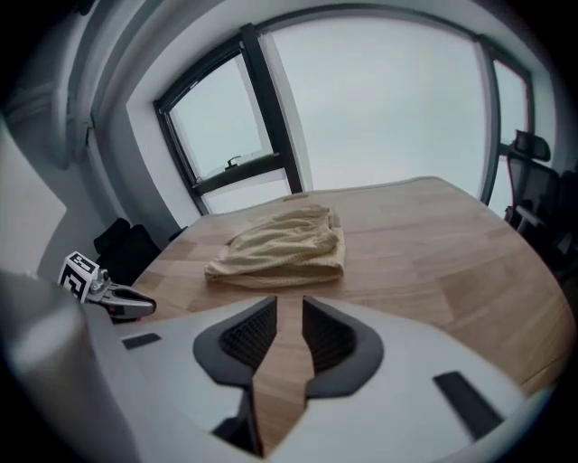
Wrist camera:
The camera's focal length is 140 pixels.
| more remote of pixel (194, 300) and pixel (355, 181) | pixel (355, 181) |
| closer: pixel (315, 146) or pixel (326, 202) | pixel (326, 202) |
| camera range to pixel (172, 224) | 0.91 m |
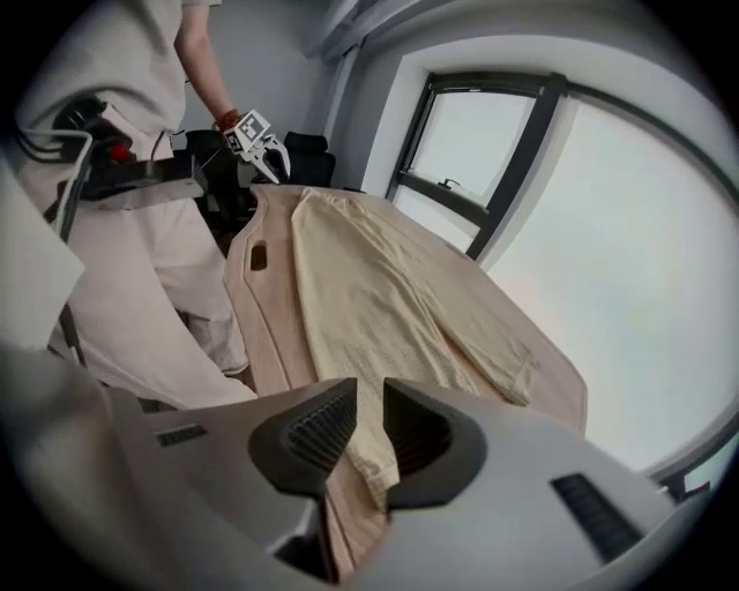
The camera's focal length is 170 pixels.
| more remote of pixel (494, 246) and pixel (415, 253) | pixel (494, 246) |
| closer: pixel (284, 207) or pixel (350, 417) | pixel (350, 417) |
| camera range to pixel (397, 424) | 0.09 m |
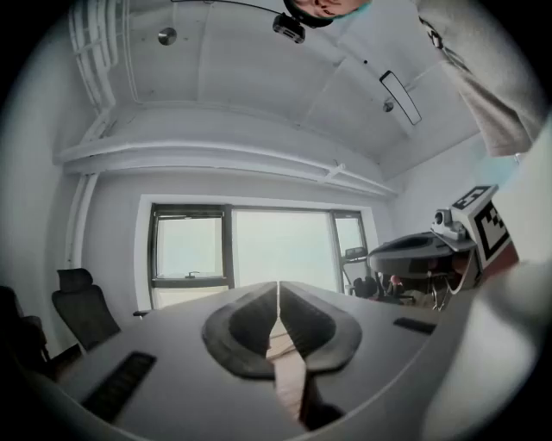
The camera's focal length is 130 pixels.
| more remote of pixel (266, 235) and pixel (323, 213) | pixel (323, 213) |
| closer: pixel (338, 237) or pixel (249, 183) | pixel (249, 183) |
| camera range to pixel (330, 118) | 1.49 m |
